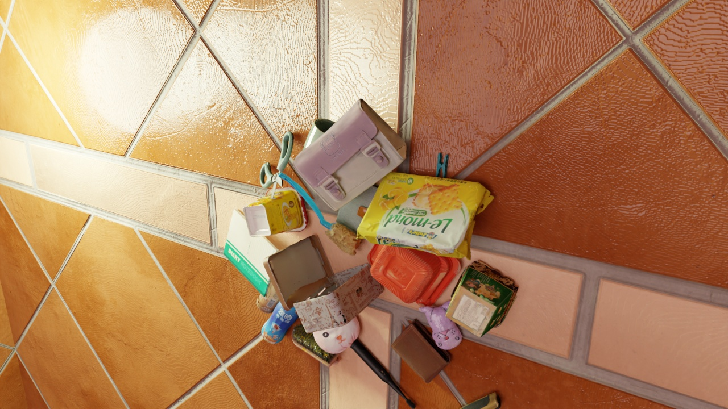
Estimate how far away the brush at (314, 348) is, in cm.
134.8
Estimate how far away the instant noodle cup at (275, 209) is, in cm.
125.8
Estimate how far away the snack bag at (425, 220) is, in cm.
102.7
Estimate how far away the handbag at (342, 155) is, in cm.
106.5
